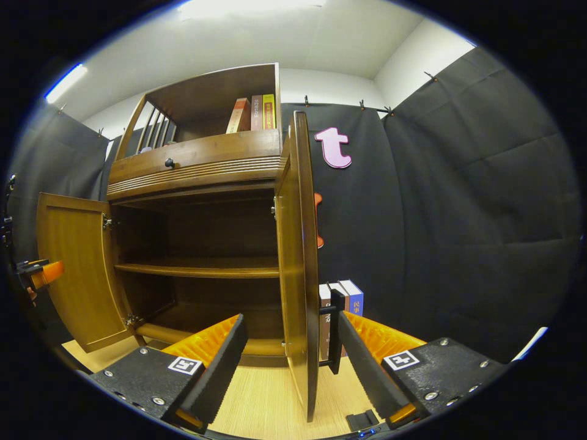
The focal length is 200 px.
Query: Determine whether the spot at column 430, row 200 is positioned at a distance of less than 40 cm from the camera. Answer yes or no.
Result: No
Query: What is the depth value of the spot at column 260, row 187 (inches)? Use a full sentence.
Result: Seen from the camera, the spot at column 260, row 187 lies at a depth of 17.7 in.
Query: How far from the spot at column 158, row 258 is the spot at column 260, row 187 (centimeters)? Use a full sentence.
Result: A straight line from the spot at column 260, row 187 to the spot at column 158, row 258 would be 52.6 cm long.
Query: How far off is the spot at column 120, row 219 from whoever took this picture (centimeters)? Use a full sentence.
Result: The distance between the lens and the spot at column 120, row 219 is 47.1 cm.
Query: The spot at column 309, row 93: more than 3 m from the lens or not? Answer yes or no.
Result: No
